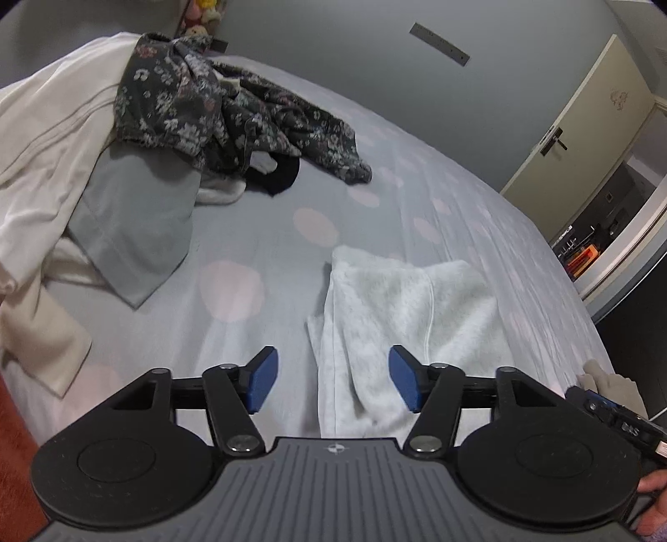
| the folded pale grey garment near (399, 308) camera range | 0.283 m |
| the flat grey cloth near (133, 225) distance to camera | 0.232 m |
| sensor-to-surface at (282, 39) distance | 1.585 m |
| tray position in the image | not found |
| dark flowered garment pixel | (217, 104) |
